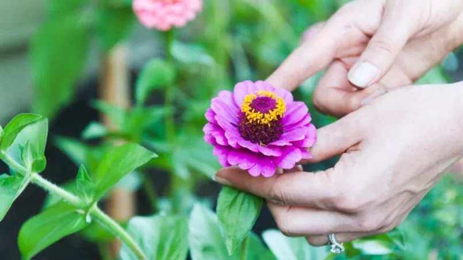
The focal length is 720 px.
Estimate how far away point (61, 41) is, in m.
0.66
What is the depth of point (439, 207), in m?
0.54
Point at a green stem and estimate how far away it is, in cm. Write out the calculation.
Pixel: (169, 90)
Endpoints: (169, 30), (171, 144)
Apparent size = sqrt((171 - 169)**2 + (144 - 30)**2) = 114 px
True size ~ 9.2 cm
Depth = focal length * true size / apparent size = 720 * 9.2 / 114 = 58.1 cm
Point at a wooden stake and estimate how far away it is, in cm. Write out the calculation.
Pixel: (122, 99)
Endpoints: (115, 48), (117, 255)
Apparent size = sqrt((117 - 115)**2 + (255 - 48)**2) = 207 px
True size ~ 19.2 cm
Depth = focal length * true size / apparent size = 720 * 19.2 / 207 = 66.8 cm
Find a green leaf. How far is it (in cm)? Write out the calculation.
Pixel: (57, 61)
Endpoints: (45, 115), (69, 14)
Apparent size = sqrt((69 - 45)**2 + (115 - 14)**2) = 104 px
True size ~ 9.7 cm
Depth = focal length * true size / apparent size = 720 * 9.7 / 104 = 67.2 cm
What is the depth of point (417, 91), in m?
0.41
